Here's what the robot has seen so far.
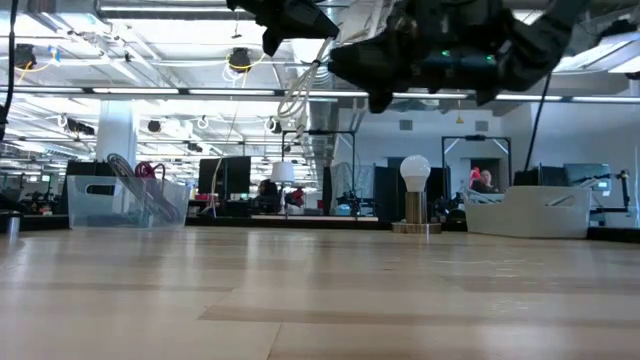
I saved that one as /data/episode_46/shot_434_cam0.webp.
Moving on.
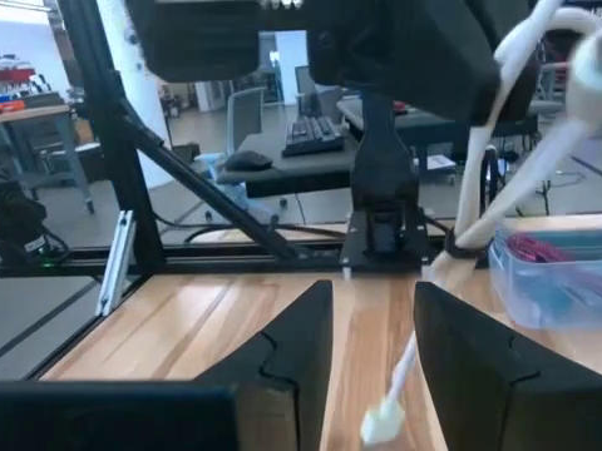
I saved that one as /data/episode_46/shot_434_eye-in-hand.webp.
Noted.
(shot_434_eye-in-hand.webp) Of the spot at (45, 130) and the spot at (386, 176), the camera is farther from the spot at (45, 130).
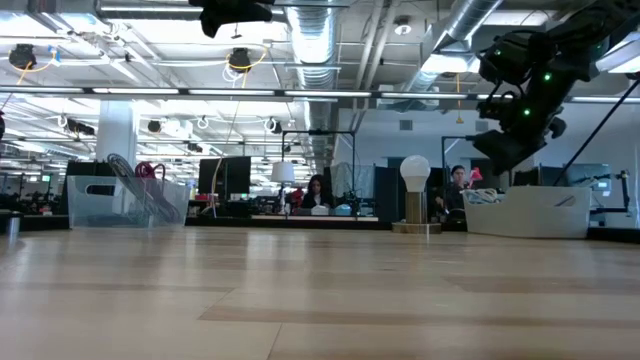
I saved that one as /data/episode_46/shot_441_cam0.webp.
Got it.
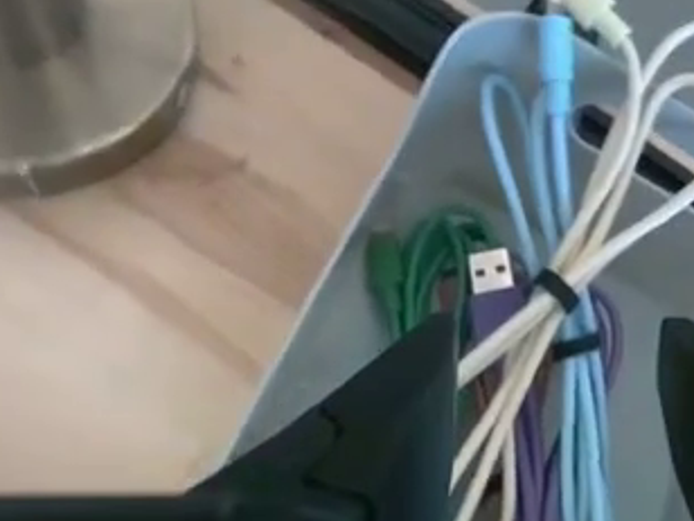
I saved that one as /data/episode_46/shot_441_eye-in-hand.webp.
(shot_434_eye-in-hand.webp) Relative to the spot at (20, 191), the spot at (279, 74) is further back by 3280 mm.
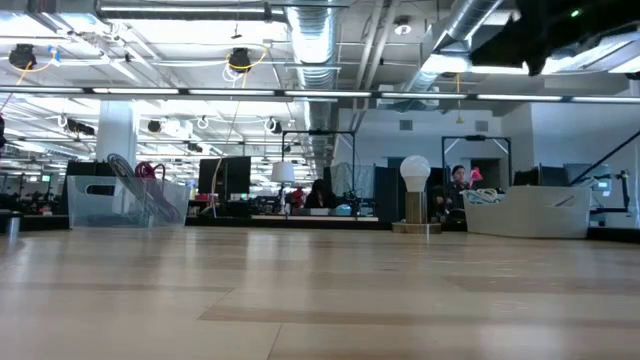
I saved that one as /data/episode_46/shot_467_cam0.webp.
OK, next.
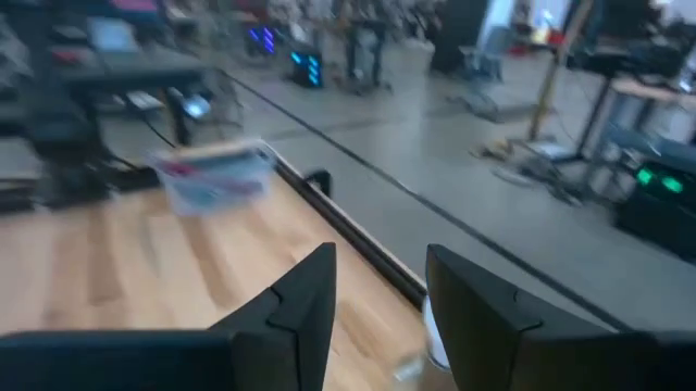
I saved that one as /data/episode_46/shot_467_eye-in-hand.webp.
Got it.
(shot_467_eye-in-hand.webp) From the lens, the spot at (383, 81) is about 5547 mm away.
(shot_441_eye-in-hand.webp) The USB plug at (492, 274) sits 204 mm from the camera.
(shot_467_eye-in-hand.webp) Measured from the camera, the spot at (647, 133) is 2457 mm away.
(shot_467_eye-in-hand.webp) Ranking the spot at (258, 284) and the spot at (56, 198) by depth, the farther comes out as the spot at (56, 198).
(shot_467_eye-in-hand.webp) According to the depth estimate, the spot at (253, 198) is 677 mm from the camera.
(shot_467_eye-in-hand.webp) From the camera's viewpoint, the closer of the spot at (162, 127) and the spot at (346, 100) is the spot at (162, 127).
